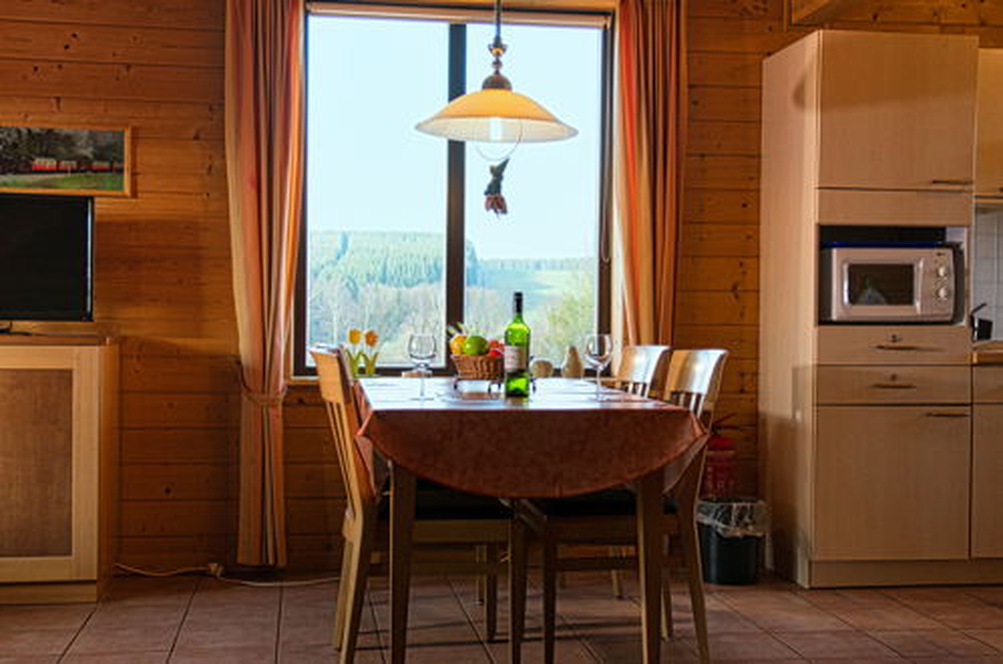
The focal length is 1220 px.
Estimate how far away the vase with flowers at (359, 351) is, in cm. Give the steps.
Edges: (361, 329), (361, 375)
True span ≈ 17.5 cm
Span in the image = 375 − 329 = 46 px
Depth = focal length × true span / span in the image = 1220 × 17.5 / 46 = 464.1 cm
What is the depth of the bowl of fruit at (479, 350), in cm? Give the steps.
Edges: (460, 324), (460, 380)
True span ≈ 17.9 cm
Span in the image = 380 − 324 = 56 px
Depth = focal length × true span / span in the image = 1220 × 17.9 / 56 = 390.0 cm
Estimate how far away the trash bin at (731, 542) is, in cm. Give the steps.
Edges: (731, 499), (731, 585)
True span ≈ 31.4 cm
Span in the image = 585 − 499 = 86 px
Depth = focal length × true span / span in the image = 1220 × 31.4 / 86 = 445.4 cm
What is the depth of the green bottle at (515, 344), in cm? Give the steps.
Edges: (517, 291), (516, 398)
True span ≈ 29.0 cm
Span in the image = √((517 − 516)² + (398 − 291)²) = 107 px
Depth = focal length × true span / span in the image = 1220 × 29.0 / 107 = 330.7 cm
